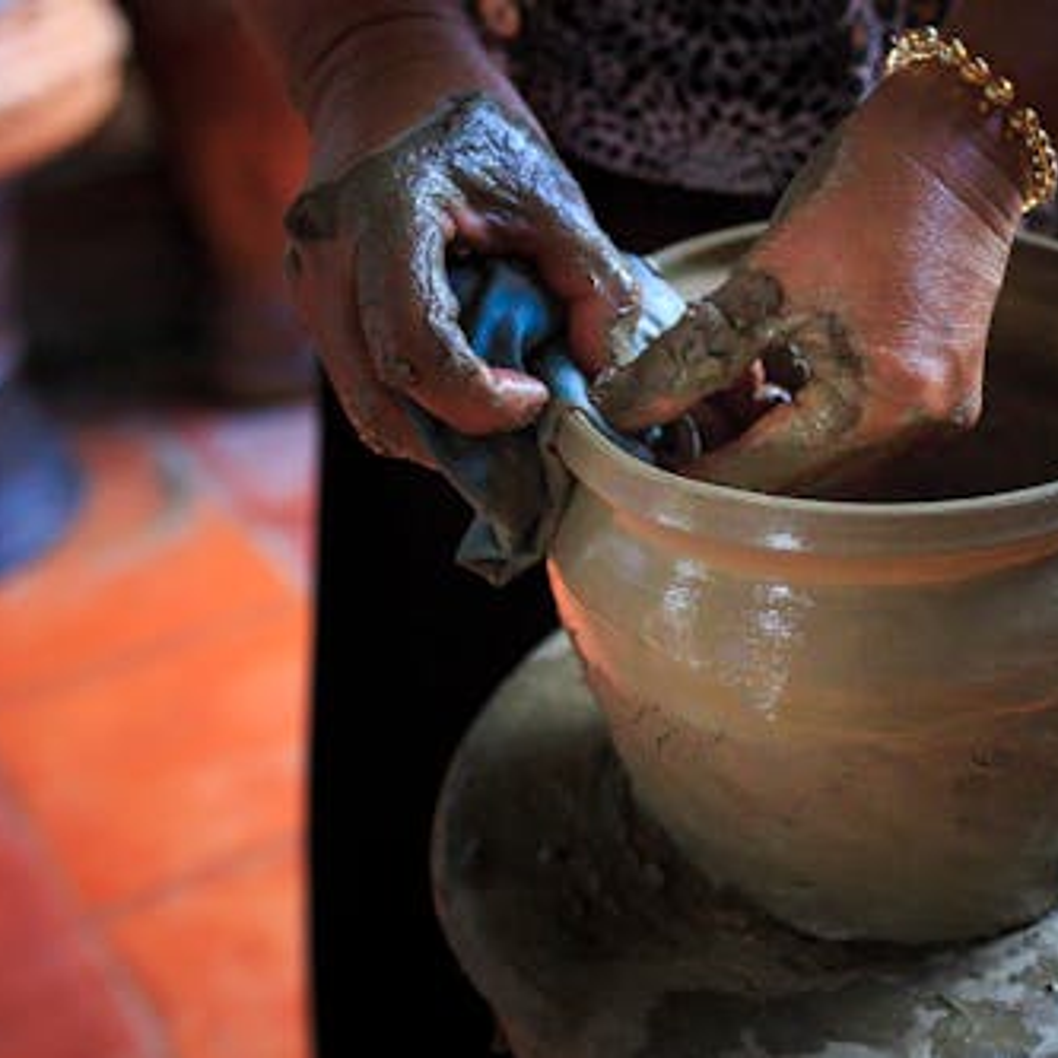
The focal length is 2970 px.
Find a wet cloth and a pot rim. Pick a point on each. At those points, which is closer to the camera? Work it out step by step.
Wet cloth: pixel (522, 455), depth: about 100.5 cm
Pot rim: pixel (900, 516), depth: about 90.2 cm
Depths: 90.2 < 100.5
Closer to the camera: pot rim
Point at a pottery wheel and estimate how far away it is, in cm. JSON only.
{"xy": [802, 996], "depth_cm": 98.2}
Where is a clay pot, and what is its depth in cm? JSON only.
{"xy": [900, 630], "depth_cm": 92.7}
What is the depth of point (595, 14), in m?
1.154
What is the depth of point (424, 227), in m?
1.002
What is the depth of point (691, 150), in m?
1.160
